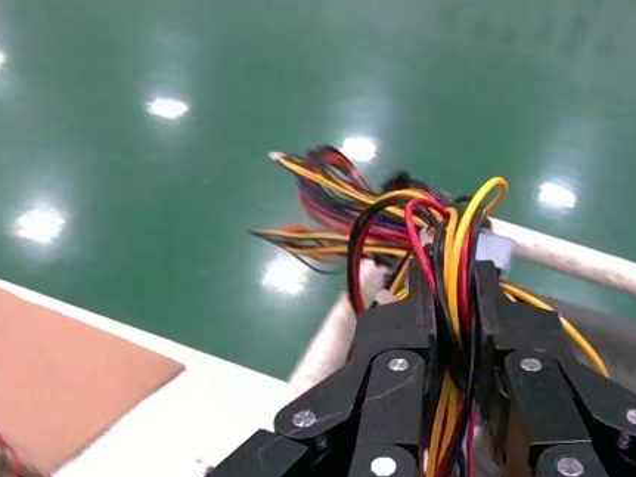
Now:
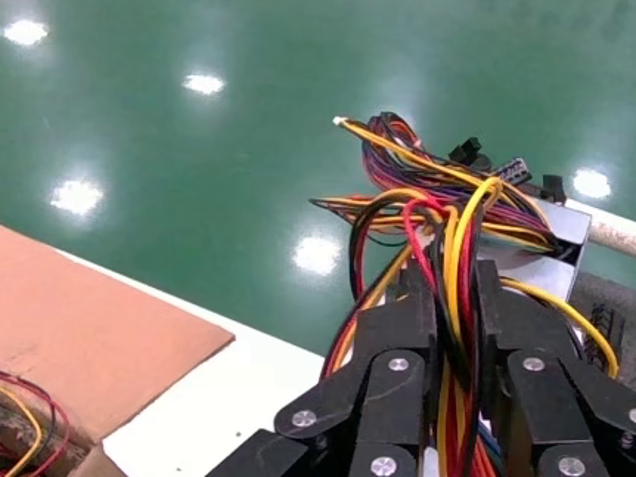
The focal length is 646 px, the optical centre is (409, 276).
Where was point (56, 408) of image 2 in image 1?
[6, 445]
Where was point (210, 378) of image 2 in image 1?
[159, 409]
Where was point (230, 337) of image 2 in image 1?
[180, 368]
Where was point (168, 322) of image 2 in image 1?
[119, 356]
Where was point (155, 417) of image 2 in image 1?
[105, 450]
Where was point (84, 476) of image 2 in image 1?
out of view
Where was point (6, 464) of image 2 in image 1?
out of view
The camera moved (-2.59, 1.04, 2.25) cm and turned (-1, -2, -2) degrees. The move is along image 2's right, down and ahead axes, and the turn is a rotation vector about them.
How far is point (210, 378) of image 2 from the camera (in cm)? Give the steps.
Same point in image 1: (159, 409)
Lens distortion: small
Without the rotation = (159, 409) rotated by (1, 2, 2) degrees = (181, 387)
Parallax in x = 181 - 210 = -29 px
Pixels from centre = 181 - 409 = -228 px
Depth = (focal length × move right - pixels from centre × move ahead) / parallax = (646 × (-2.59) - (-228) × 2.25) / (-29) = (-1673.14 - (-513)) / (-29) = -1160.14 / (-29) = 40.0 cm
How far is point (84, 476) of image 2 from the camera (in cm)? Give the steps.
Same point in image 1: out of view, so can't triangulate
Depth ≈ 31.3 cm
